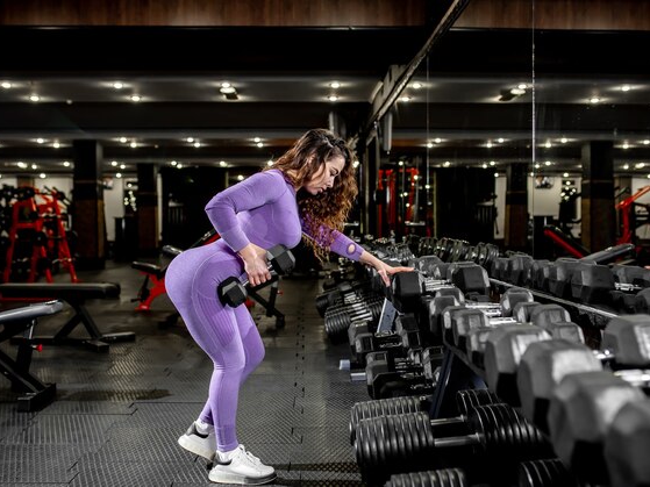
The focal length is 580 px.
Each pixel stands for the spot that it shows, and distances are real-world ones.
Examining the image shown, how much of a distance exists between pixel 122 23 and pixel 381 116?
3407mm

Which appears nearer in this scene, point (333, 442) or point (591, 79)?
point (333, 442)

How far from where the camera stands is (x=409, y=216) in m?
6.67

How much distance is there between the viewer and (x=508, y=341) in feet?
3.12

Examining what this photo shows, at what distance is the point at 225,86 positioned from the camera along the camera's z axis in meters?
7.48

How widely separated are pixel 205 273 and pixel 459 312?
0.86 metres

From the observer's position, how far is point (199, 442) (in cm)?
202

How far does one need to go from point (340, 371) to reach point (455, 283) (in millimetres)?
1584

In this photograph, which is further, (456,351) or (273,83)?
(273,83)

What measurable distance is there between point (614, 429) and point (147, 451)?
6.62ft

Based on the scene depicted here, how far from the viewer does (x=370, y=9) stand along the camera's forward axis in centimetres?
508

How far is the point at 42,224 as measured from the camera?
7.89 meters

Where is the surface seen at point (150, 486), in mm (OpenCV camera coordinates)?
(-586, 816, 1962)

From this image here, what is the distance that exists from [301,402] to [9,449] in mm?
1280

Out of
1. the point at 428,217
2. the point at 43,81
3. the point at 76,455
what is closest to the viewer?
the point at 76,455

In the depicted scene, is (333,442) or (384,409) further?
(333,442)

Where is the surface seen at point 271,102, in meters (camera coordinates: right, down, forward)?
(-0.86, -2.25, 9.34)

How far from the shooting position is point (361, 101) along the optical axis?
864 cm

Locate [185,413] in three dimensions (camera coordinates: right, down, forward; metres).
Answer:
(-0.66, 0.81, 2.78)

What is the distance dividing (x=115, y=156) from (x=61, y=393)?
12.7 metres

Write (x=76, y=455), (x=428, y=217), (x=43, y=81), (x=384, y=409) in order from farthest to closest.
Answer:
1. (x=43, y=81)
2. (x=428, y=217)
3. (x=76, y=455)
4. (x=384, y=409)

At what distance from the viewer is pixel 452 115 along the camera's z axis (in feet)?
32.4

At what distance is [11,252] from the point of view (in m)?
7.58
